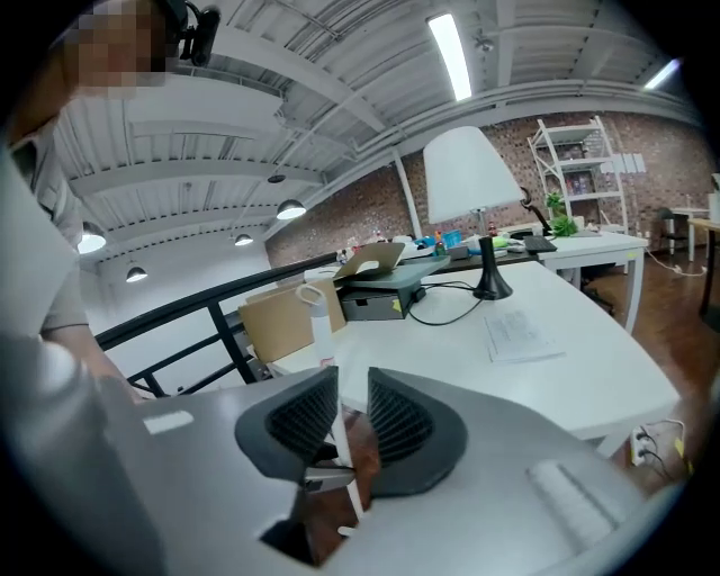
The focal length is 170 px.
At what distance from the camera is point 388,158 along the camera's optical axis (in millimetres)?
2652

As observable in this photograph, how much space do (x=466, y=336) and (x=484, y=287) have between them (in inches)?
6.80

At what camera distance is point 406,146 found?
244.8 centimetres

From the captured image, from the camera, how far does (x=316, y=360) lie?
1.016 feet

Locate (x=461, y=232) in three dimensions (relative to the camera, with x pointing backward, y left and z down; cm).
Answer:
(-244.2, -170.6, -84.5)

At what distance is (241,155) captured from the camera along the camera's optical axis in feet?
6.693

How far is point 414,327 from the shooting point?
1.068 feet

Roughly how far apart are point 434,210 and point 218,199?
4.500 meters

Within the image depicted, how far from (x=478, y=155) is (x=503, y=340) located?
1.091ft

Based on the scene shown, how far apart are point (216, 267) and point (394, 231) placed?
5360mm

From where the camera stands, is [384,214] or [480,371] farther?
[384,214]

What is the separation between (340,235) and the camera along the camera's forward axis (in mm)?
3884

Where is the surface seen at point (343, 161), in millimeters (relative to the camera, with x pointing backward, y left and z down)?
(-3271, 280, -2708)

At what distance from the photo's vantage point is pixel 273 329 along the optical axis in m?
0.337

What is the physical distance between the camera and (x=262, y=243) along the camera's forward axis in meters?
5.865

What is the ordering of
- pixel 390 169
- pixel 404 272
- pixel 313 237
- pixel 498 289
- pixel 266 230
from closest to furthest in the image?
pixel 498 289, pixel 404 272, pixel 390 169, pixel 313 237, pixel 266 230

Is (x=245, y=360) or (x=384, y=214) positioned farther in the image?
(x=384, y=214)

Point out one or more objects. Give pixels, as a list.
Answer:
- handle (318, 306)
